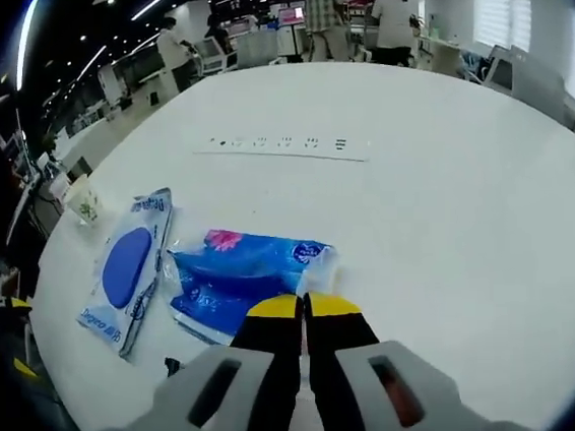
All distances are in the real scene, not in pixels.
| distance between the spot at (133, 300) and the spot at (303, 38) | 371cm. |
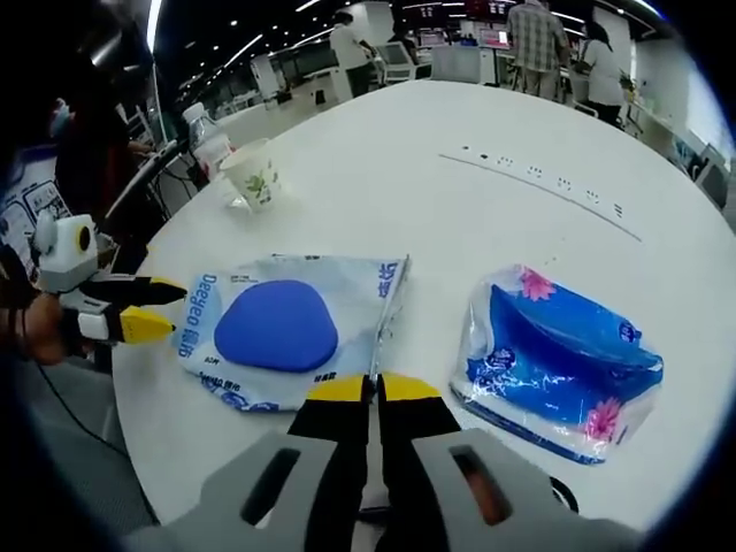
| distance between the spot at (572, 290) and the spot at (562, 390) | 8cm. |
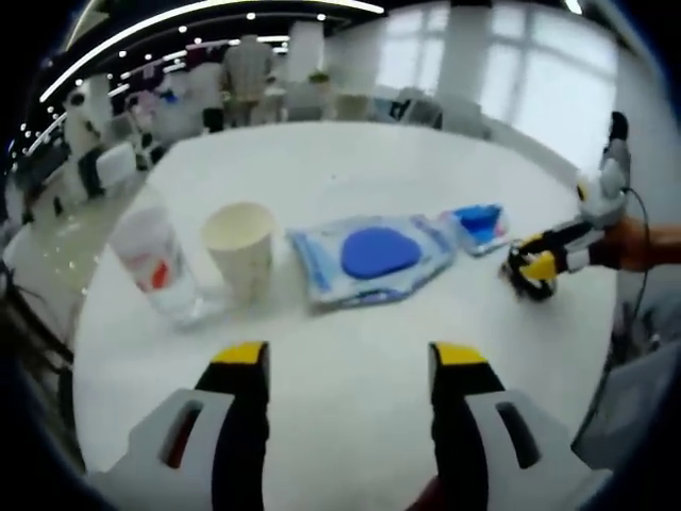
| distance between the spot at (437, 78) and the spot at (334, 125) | 283cm. |
